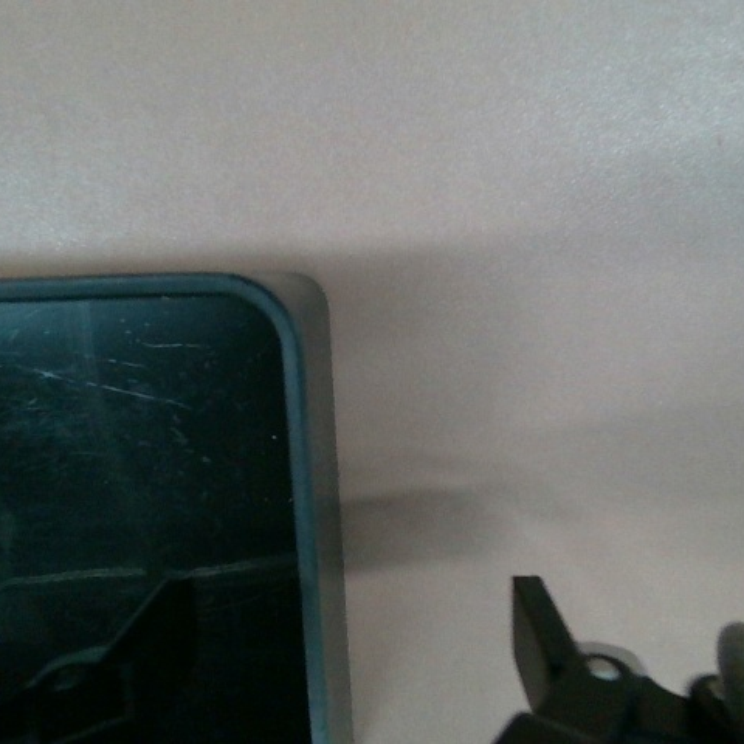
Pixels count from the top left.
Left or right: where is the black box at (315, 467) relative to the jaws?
left
